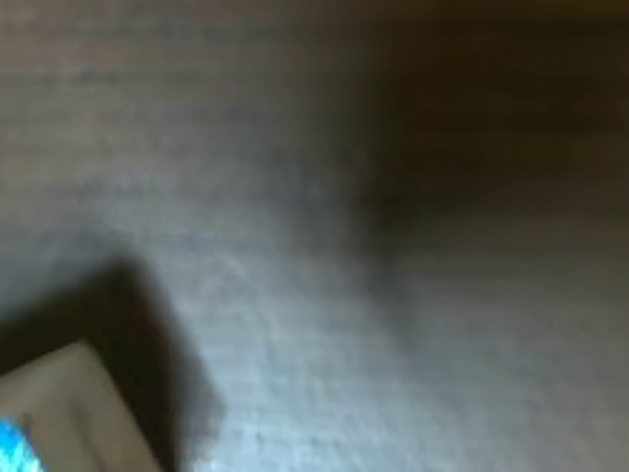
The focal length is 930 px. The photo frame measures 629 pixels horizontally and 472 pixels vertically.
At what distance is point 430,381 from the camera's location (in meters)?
0.13

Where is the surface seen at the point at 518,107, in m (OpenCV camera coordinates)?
(0.027, -0.017, 0.126)

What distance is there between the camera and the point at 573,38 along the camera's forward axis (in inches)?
4.88

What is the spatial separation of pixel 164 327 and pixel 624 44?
0.243 ft

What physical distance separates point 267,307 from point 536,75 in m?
0.05

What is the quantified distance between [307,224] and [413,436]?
0.04 meters

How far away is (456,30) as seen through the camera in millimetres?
125

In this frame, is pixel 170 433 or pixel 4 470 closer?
pixel 4 470

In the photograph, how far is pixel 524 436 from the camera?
134mm

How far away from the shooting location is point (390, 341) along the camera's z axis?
134 millimetres

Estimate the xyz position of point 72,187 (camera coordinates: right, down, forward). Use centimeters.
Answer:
(-3.5, -0.7, 13.4)

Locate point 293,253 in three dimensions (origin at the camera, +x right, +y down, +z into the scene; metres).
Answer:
(-0.003, 0.003, 0.133)

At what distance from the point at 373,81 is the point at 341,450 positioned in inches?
2.12

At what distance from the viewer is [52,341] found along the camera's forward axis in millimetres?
138

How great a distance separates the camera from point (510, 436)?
0.442ft

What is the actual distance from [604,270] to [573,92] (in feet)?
0.08

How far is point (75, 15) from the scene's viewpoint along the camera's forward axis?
12.9 centimetres

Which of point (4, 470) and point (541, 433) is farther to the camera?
point (541, 433)

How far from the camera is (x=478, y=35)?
4.91 inches
